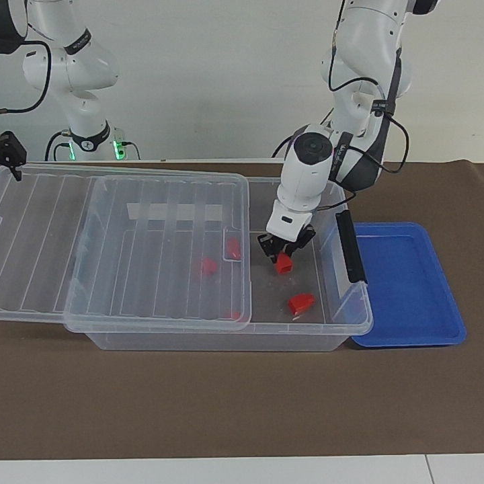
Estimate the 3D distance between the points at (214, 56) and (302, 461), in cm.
143.6
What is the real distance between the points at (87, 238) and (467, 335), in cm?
86.0
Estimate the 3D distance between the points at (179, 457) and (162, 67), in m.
1.43
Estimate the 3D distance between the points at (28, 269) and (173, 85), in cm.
118.7
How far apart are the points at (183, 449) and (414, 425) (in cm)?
45.8
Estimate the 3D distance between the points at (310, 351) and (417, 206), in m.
0.55
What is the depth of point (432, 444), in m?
0.80
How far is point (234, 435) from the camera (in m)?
0.81
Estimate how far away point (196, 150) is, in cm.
203.3
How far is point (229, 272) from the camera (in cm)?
82.1
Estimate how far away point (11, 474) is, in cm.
76.0
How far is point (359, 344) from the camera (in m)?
0.91
